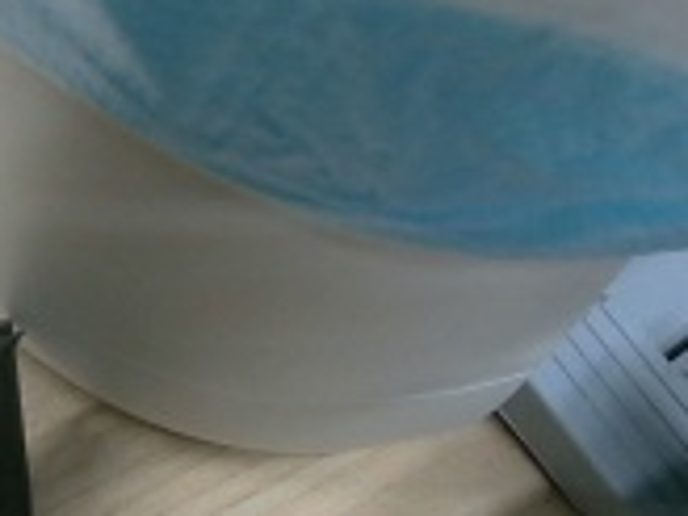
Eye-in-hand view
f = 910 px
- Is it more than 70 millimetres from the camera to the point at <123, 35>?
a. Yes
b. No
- b
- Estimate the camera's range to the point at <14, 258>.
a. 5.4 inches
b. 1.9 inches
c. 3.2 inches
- c
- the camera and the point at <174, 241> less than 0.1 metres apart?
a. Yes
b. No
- a
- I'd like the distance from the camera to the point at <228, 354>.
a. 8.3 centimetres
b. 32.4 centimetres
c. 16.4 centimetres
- a
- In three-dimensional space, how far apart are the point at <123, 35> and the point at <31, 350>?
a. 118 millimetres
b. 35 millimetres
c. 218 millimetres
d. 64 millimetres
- d
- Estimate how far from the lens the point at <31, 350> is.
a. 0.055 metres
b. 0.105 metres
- b
